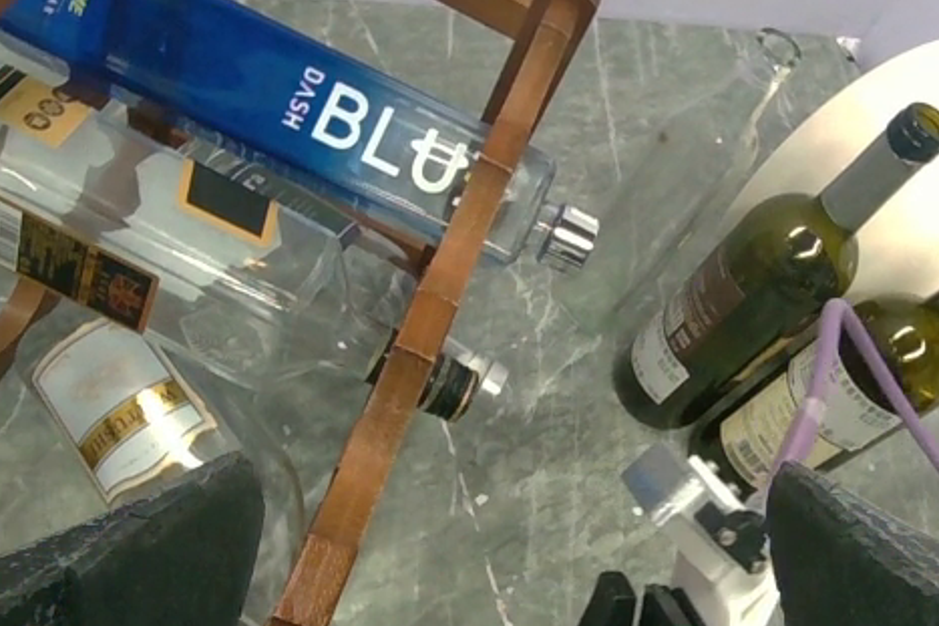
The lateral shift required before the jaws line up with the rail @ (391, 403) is 2 inches left.
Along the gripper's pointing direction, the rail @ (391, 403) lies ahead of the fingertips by 4 inches.
